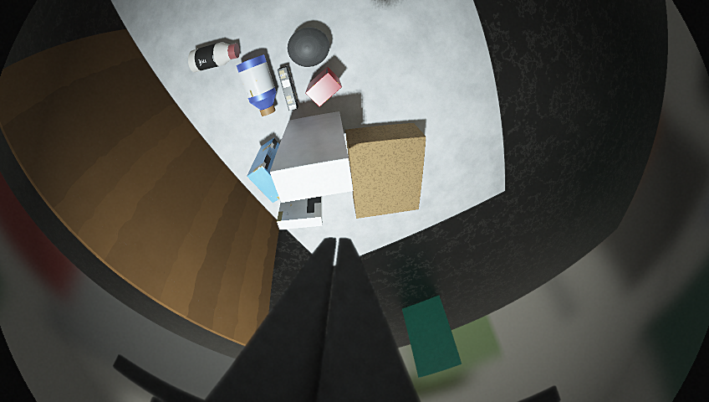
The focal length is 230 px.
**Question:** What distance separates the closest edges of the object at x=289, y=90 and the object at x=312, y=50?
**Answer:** Around 0.019 meters

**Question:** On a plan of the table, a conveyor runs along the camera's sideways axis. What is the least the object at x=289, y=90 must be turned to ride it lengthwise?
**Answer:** Around 81°

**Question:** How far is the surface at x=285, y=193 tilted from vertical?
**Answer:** Around 90°

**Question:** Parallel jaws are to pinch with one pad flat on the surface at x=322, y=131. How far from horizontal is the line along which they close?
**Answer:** Around 0°

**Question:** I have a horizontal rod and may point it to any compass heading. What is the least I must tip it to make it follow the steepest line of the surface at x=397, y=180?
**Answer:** Around 0°

